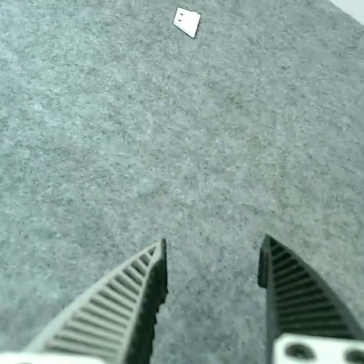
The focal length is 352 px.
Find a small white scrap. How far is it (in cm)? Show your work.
Position in the image: (186, 21)
Edges: (173, 19), (198, 26)
Size in pixels = √((198 − 173)² + (26 − 19)²) = 26 px
Physical size ≈ 2.1 cm
Depth = focal length × physical size ÷ size in pixels = 352 × 2.1 ÷ 26 = 28.4 cm
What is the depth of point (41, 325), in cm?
17.0
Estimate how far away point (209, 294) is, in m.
0.196
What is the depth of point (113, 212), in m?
0.203
